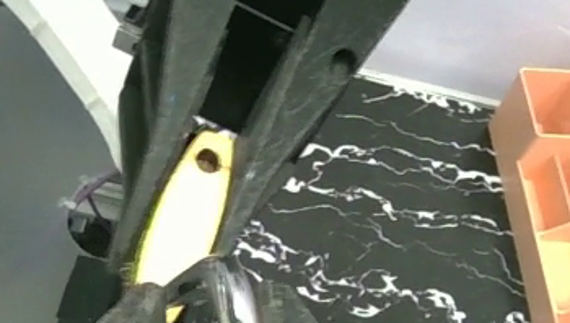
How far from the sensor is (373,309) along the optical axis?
65.7 centimetres

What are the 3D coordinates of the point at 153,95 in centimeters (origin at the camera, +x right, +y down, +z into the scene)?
(-3.8, -1.9, 20.4)

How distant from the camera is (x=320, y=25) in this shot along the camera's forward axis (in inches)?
7.89

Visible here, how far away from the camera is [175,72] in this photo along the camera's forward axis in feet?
0.643

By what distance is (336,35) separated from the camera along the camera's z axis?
202 mm

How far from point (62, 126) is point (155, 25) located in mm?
550

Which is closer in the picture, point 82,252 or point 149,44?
point 149,44

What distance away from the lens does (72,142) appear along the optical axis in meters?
0.719

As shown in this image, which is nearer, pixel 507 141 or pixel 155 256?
pixel 155 256

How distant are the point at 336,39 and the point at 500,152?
602mm

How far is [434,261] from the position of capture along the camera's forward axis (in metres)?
0.694

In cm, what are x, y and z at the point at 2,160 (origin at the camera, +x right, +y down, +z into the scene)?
(-28.5, -0.1, 69.7)

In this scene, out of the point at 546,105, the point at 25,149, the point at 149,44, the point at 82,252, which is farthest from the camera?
the point at 546,105

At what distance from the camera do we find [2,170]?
0.691m

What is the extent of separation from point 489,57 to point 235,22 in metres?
0.654

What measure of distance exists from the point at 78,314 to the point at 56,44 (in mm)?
244

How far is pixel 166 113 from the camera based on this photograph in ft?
0.636

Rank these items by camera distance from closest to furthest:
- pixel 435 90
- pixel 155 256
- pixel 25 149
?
pixel 155 256, pixel 25 149, pixel 435 90

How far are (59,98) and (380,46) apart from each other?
371 mm

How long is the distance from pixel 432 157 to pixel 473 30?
0.152 meters

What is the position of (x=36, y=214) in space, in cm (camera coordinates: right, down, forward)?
(-24.0, 5.1, 66.7)

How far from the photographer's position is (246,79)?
0.780 ft

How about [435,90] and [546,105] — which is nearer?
[546,105]
